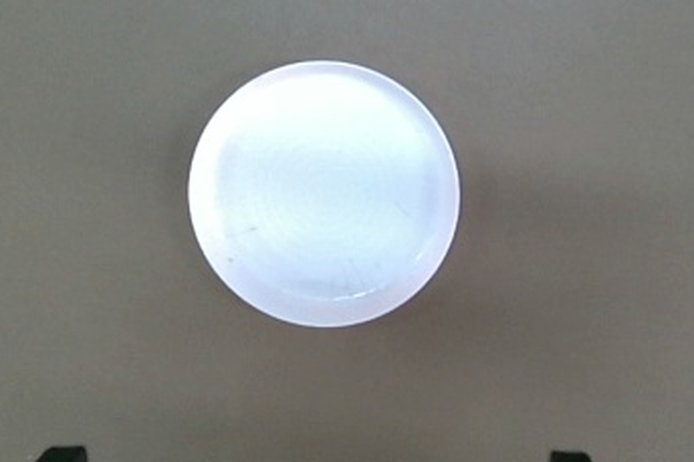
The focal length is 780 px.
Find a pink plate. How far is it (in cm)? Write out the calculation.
Location: (325, 194)
Edge pixels: (228, 98), (419, 289)
Span in the image = sqrt((419 - 228)^2 + (289 - 98)^2) = 270 px
True span: about 18.6 cm
Depth = focal length * true span / span in the image = 780 * 18.6 / 270 = 53.7 cm
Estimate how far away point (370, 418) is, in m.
0.581
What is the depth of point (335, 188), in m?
0.546
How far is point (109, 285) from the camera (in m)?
0.567
